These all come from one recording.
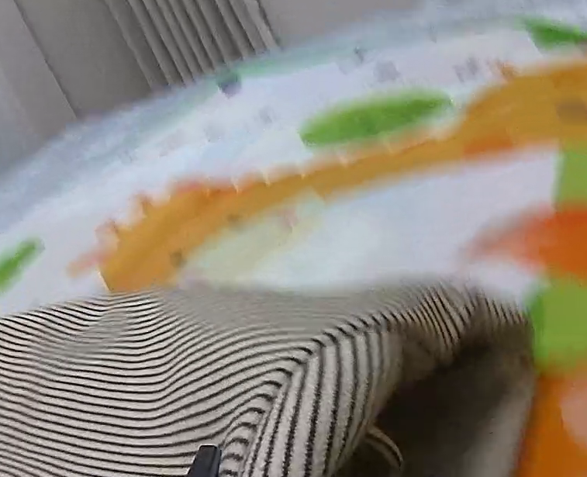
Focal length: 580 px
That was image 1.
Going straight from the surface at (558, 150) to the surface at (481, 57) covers 32.9 centimetres.
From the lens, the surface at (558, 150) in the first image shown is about 36.6 centimetres away.
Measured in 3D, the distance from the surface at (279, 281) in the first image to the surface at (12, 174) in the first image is 165.2 centimetres.
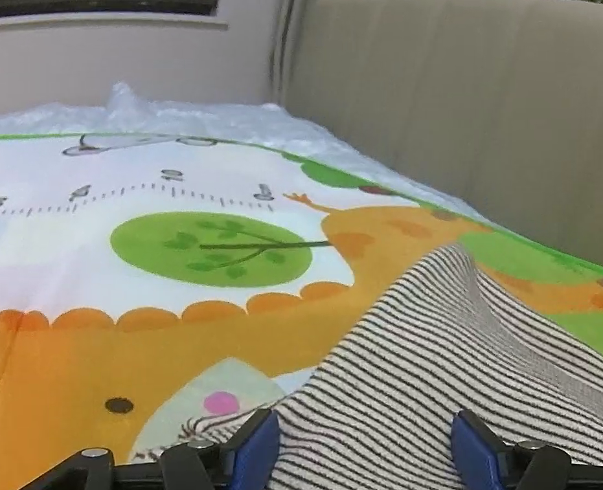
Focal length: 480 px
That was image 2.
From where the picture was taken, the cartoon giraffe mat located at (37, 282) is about 30.0 centimetres away.
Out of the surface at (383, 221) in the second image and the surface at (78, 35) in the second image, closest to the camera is the surface at (383, 221) in the second image.
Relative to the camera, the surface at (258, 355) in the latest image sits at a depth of 26.4 centimetres.
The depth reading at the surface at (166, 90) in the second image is 187.7 centimetres.
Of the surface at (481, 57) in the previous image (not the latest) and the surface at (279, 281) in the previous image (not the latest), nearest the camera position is the surface at (279, 281) in the previous image (not the latest).
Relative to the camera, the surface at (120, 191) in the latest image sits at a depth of 45.1 centimetres.
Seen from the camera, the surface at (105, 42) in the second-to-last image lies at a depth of 239.2 centimetres.
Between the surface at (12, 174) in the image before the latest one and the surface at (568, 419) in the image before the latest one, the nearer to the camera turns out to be the surface at (568, 419) in the image before the latest one.
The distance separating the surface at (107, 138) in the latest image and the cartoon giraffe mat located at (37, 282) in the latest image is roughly 40.6 centimetres.
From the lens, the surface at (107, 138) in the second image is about 65.2 centimetres away.
